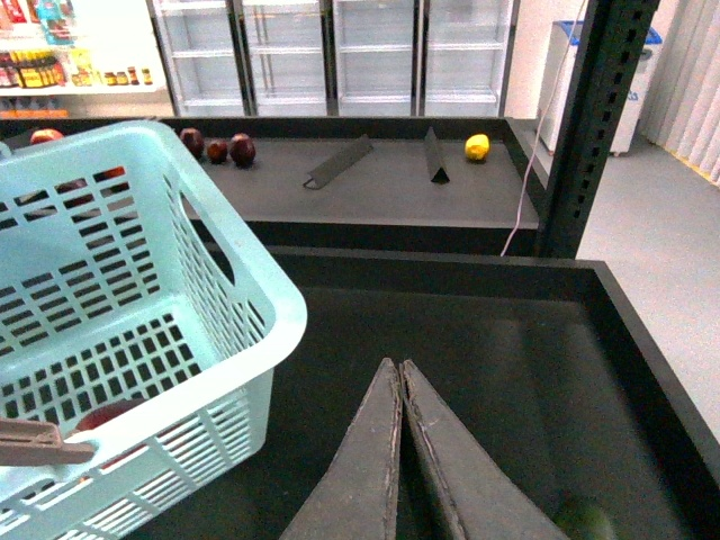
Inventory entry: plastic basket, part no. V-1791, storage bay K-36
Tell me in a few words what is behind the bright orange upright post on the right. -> The upright post is black, not orange.
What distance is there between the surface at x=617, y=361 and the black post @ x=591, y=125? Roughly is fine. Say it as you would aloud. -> Thirteen inches.
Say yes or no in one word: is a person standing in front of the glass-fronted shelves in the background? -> No
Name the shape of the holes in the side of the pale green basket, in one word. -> Rectangular
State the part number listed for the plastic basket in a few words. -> Part no. V-1791
